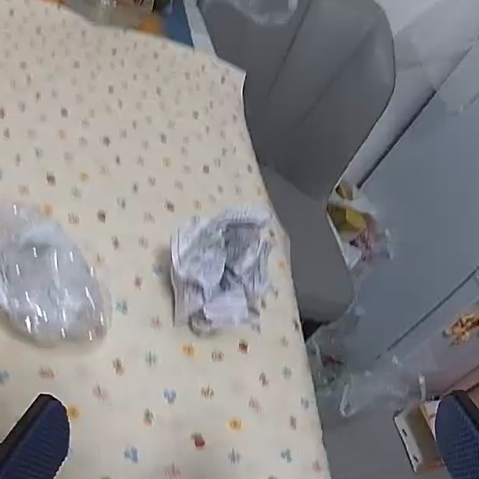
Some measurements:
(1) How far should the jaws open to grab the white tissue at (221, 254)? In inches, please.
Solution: 2.2
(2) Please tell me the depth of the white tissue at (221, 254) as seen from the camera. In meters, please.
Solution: 0.268
